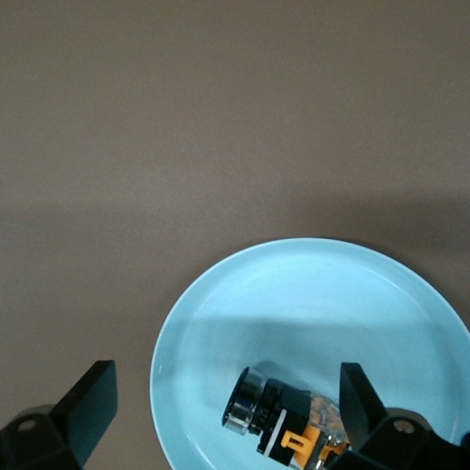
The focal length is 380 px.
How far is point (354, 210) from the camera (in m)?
0.214
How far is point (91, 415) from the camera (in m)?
0.128
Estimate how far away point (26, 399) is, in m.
0.263
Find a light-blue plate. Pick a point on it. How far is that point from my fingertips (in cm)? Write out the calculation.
Where the fingertips would meet: pixel (228, 382), depth: about 16.4 cm
Light-blue plate: pixel (295, 307), depth: about 22.1 cm
Ahead = object depth - fingertip depth = 22.1 - 16.4 = 5.7 cm
Right of the fingertips: about 3.6 cm
Down from the fingertips: about -2.2 cm
Total distance = sqrt(ahead^2 + right^2 + down^2) = sqrt(5.7^2 + 3.6^2 + (-2.2)^2) = 7.1 cm
